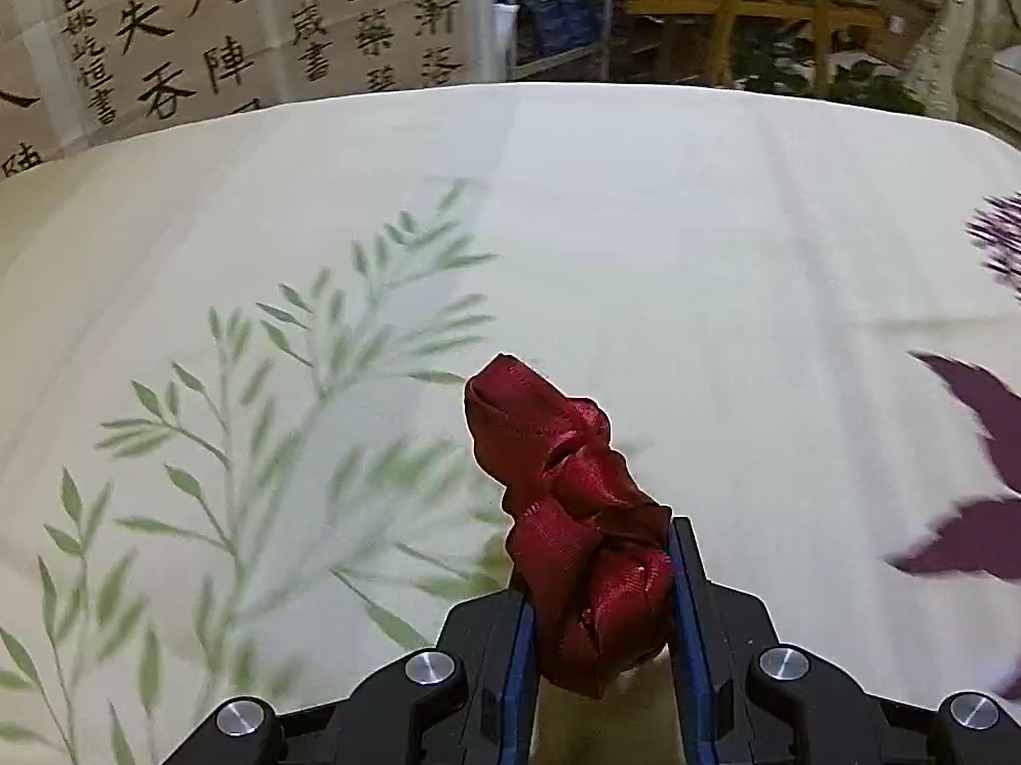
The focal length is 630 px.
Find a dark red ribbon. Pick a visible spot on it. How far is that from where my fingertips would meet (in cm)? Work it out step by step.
Where the fingertips would meet: pixel (602, 556), depth ≈ 13.1 cm
Dark red ribbon: pixel (587, 537), depth ≈ 9.9 cm
Forward = object depth - fingertip depth = 9.9 - 13.1 = -3.2 cm
Right of the fingertips ≈ -0.2 cm
Down from the fingertips ≈ -1.2 cm
Total distance = sqrt(forward^2 + right^2 + down^2) = sqrt((-3.2)^2 + (-0.2)^2 + (-1.2)^2) = 3.4 cm
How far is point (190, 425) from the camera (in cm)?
16.4
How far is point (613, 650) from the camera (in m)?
0.094
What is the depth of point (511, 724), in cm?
7.0
